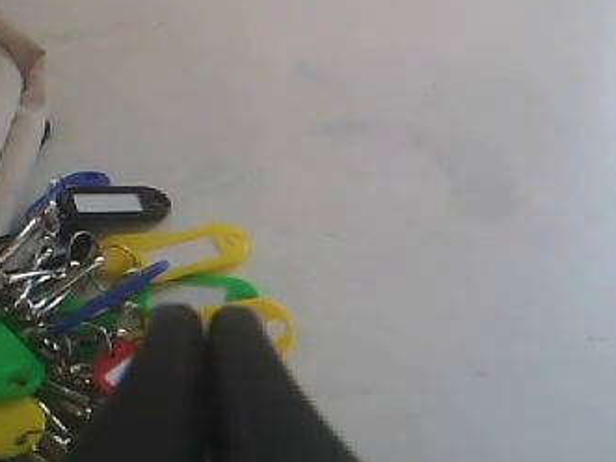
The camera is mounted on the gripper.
Q: Is the point at <495, 30> more remote from the camera than the point at <492, 420>?
A: yes
Q: Could you work out the distance between the point at <80, 269> and the point at <508, 108> in cm?
A: about 21.5cm
Q: What's the z-distance of the point at <497, 164> from the camera in cm?
A: about 40.7cm
Q: The point at <319, 77> vs the point at <80, 269>, which is nearer the lens?
A: the point at <80, 269>
Q: What depth would a depth sensor at the camera report for the point at <384, 103> in cm?
A: about 43.9cm
Q: please estimate depth for the point at <508, 108>
In cm, please.
A: about 43.7cm
